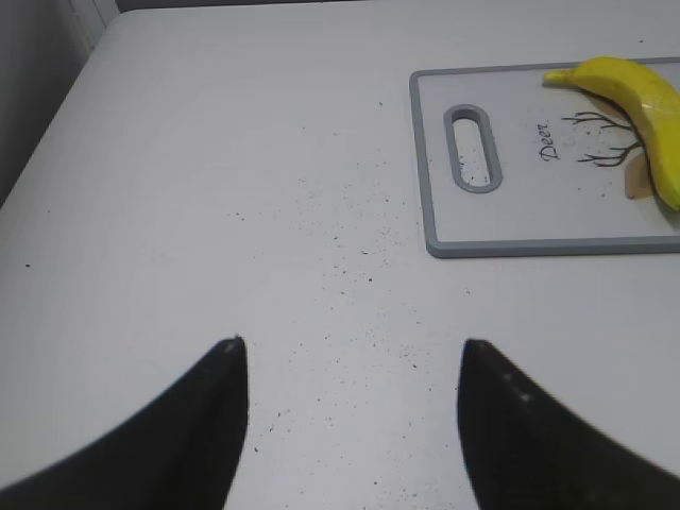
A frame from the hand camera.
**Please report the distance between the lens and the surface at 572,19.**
22.6 inches

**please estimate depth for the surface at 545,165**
17.2 inches

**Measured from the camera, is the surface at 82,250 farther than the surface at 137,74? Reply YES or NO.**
NO

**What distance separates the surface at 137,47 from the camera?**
23.5 inches

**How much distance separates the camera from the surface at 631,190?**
16.3 inches

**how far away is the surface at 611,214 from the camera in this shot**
15.8 inches

